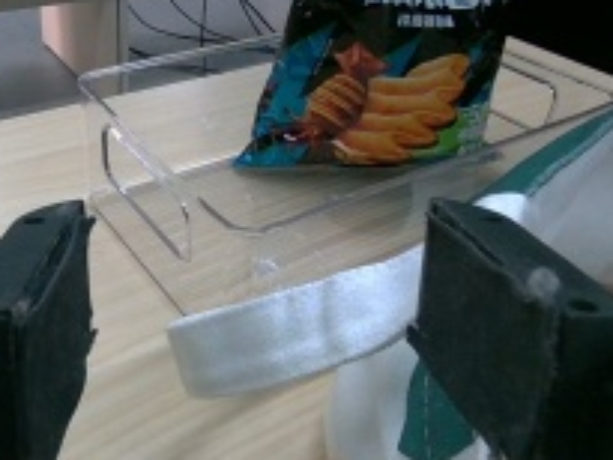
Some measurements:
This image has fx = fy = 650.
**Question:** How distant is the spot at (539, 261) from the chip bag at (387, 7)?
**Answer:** ~27.1 centimetres

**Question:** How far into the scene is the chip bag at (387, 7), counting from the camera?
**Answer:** ~33.3 centimetres

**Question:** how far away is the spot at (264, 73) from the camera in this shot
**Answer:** ~41.7 centimetres

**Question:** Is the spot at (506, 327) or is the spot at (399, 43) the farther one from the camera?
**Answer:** the spot at (399, 43)

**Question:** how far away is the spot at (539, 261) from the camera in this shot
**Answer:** ~8.8 centimetres

